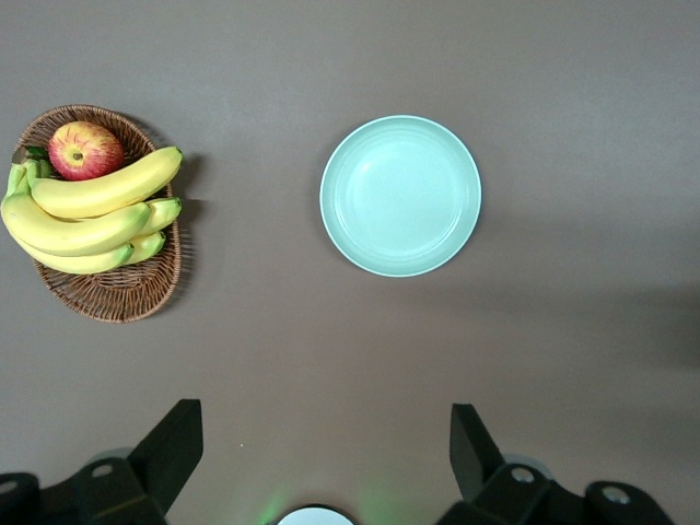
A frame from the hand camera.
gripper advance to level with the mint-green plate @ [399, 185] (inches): 15.5
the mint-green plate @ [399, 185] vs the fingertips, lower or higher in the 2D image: higher
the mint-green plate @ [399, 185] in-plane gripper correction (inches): 2.7 right and 5.2 up
